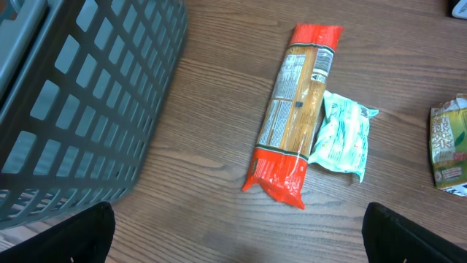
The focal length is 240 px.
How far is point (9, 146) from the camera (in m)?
0.134
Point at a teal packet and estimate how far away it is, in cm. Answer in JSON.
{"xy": [339, 153], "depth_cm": 33.4}
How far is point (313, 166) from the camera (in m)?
0.360
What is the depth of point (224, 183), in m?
0.362
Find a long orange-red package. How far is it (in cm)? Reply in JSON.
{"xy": [279, 160], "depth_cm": 32.9}
